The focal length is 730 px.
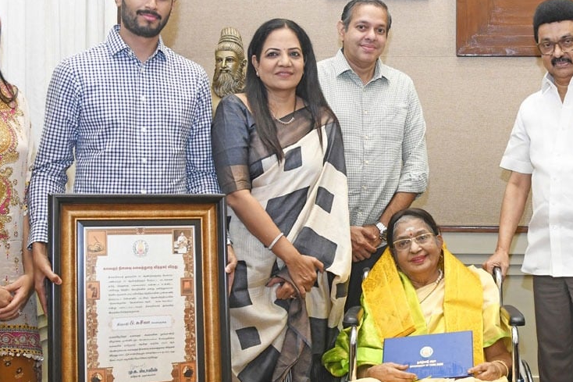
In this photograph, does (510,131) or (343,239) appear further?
(510,131)

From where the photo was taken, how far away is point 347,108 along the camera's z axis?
10.1 feet

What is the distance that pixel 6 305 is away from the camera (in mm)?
2292

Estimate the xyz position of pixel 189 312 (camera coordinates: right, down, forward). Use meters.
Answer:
(-0.31, 0.39, 2.38)

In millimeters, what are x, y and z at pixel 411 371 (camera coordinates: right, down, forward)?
(439, 636, 2548)

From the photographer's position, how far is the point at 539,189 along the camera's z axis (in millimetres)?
2924

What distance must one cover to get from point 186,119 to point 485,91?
2.03 m

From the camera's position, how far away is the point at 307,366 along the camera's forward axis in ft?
9.01

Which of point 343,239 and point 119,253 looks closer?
point 119,253

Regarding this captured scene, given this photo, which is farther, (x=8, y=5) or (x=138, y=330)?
(x=8, y=5)

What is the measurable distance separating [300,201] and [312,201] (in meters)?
0.05

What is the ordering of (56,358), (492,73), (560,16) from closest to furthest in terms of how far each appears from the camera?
1. (56,358)
2. (560,16)
3. (492,73)

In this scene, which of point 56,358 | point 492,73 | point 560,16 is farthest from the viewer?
point 492,73

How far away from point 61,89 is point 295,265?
3.31 ft

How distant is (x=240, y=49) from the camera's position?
356 cm

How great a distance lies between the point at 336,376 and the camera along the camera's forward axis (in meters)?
2.73

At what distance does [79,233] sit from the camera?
2.31m

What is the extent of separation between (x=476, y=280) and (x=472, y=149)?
4.49ft

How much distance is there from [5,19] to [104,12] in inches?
32.9

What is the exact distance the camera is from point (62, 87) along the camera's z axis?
2.48 metres

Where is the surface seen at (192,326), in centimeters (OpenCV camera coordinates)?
(-30, 44, 238)

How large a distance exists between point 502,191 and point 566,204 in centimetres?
117

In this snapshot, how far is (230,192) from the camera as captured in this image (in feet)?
8.69
